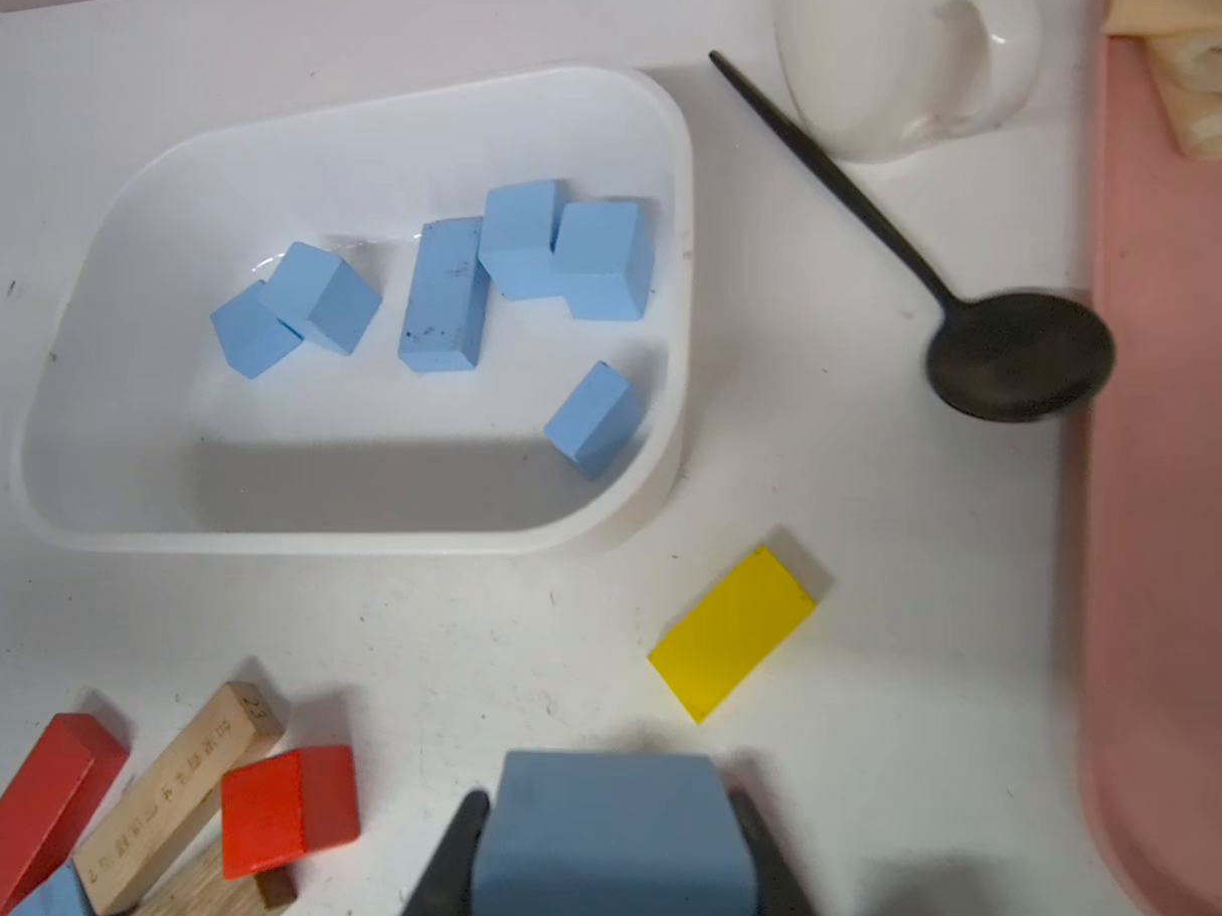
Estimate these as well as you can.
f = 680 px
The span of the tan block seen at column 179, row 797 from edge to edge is 1.1 inches.
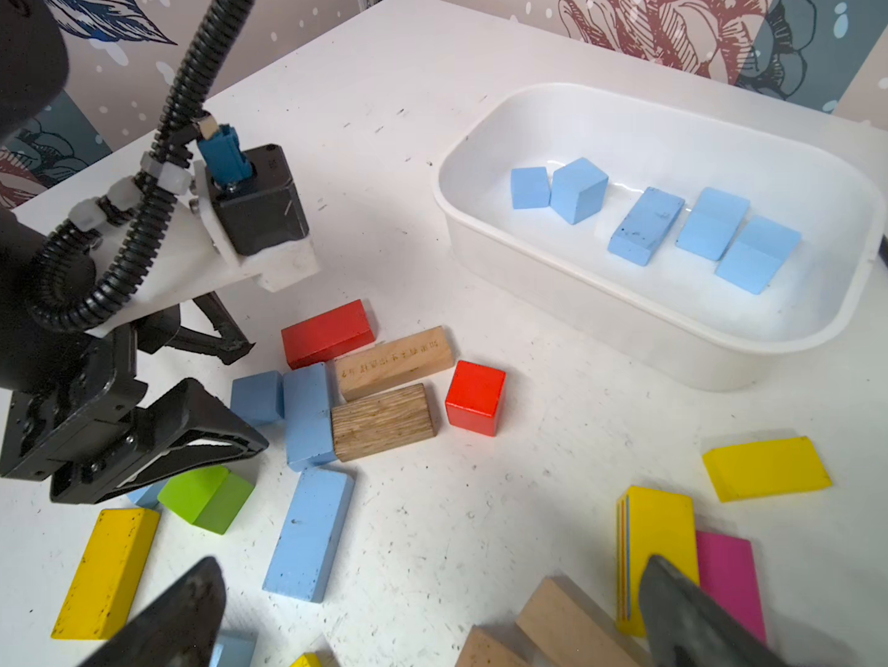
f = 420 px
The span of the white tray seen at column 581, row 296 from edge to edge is 6.6 inches.
